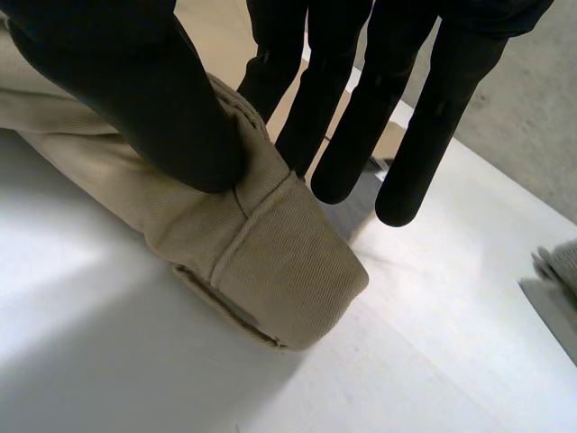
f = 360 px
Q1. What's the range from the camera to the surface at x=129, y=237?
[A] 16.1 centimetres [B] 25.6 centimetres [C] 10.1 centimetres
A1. [A] 16.1 centimetres

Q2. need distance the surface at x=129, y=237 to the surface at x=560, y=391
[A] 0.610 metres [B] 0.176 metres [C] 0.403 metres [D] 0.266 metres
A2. [D] 0.266 metres

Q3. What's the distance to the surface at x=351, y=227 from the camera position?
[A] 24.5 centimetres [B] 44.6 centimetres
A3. [A] 24.5 centimetres

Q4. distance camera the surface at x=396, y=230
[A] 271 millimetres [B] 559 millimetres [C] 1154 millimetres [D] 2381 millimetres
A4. [A] 271 millimetres

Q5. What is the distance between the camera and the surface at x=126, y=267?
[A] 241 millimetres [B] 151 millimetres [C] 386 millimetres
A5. [B] 151 millimetres

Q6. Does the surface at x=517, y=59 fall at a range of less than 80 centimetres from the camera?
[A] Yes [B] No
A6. [A] Yes

